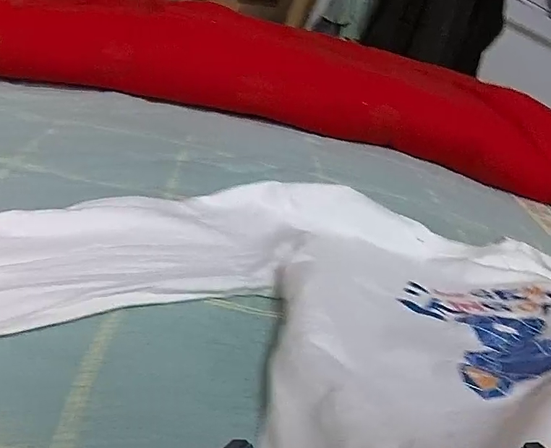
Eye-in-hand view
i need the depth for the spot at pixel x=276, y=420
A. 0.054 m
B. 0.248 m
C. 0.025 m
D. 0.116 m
B.
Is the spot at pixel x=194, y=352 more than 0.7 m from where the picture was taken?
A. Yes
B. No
B.
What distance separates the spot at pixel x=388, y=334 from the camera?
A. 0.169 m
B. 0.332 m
B.
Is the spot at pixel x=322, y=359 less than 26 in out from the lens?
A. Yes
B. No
A.
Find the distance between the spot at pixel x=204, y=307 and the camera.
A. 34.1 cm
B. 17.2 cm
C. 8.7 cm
A.
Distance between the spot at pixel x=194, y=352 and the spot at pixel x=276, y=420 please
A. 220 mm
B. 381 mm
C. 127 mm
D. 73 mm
D.
